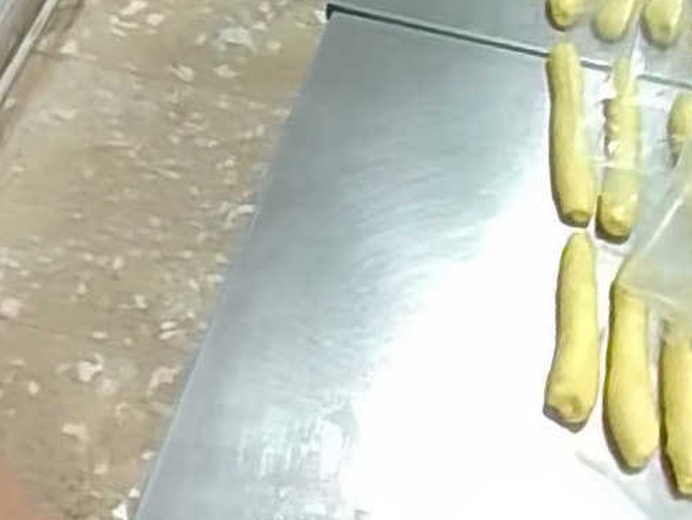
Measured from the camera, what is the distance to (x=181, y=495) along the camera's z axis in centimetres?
54.1

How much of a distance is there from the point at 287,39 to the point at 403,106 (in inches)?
41.81

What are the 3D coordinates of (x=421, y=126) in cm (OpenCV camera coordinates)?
(5.1, -9.1, 68.5)

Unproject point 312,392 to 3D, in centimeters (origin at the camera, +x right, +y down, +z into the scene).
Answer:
(-1.9, 7.4, 57.5)

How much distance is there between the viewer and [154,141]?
1.589 meters

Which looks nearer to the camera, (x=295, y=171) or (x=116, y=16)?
(x=295, y=171)

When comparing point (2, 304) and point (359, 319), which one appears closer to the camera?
point (359, 319)

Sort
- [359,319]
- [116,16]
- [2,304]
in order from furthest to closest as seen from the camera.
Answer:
[116,16] > [2,304] > [359,319]

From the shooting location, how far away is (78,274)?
1460mm

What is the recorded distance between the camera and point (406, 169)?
2.187 ft

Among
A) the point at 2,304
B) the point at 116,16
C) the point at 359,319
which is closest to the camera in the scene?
the point at 359,319

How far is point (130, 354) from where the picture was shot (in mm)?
1398

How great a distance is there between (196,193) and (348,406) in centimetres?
102.1

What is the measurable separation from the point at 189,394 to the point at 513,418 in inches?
7.20

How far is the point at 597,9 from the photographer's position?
71.3cm

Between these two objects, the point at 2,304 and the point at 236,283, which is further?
the point at 2,304

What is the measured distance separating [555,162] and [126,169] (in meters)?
1.030

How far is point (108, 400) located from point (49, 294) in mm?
196

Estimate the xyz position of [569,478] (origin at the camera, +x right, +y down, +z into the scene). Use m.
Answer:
(0.121, 0.119, 0.552)

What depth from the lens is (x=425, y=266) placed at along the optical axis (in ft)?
2.061

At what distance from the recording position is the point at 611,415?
22.34 inches

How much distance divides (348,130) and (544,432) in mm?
239

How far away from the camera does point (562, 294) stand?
600 millimetres
